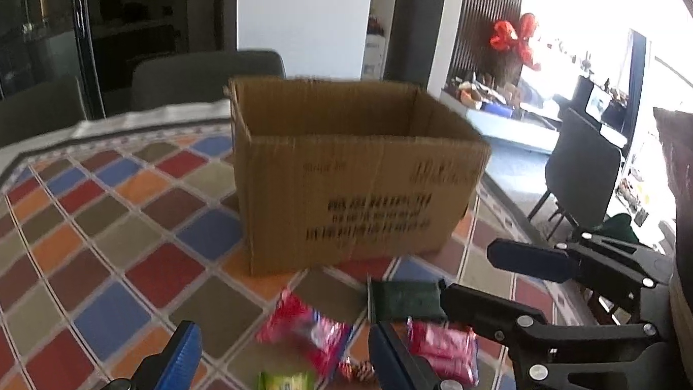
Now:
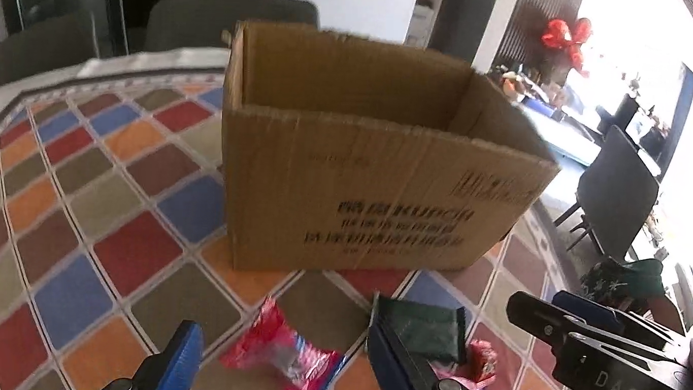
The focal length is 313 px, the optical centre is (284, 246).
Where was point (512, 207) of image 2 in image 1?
[462, 187]
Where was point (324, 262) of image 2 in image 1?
[323, 257]
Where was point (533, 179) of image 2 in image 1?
[472, 160]
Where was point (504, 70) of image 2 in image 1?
[459, 82]
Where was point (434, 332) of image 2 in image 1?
[422, 299]
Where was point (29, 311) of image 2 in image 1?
[70, 334]
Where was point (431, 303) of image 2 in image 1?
[416, 279]
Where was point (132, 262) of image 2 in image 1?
[162, 282]
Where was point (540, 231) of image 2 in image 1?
[503, 212]
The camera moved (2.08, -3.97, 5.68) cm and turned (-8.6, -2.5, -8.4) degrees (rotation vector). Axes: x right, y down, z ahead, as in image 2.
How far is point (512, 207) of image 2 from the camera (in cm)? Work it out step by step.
Same point in image 1: (462, 187)
Lens distortion: too large to triangulate
Estimated depth ≈ 18.6 cm
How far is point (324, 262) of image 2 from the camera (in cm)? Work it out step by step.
Same point in image 1: (323, 257)
Lens distortion: small
Corrected for the turn = (323, 257) rotated by (8.6, 2.5, 8.4) degrees = (339, 217)
Shift in y = 217 - 262 = -45 px
Pixels from centre = 217 - 246 = -29 px
Depth = (focal length × move down - pixels from centre × move ahead) / shift = (313 × (-3.97) - (-29) × 5.68) / (-45) = (-1242.61 - (-164.72)) / (-45) = -1077.89 / (-45) = 24.0 cm
